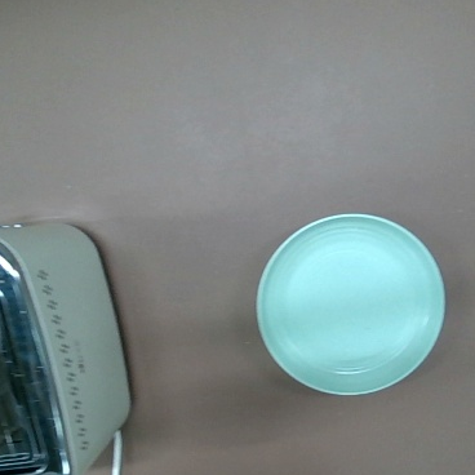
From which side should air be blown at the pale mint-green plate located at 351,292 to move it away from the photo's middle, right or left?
left
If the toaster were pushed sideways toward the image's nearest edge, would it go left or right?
left
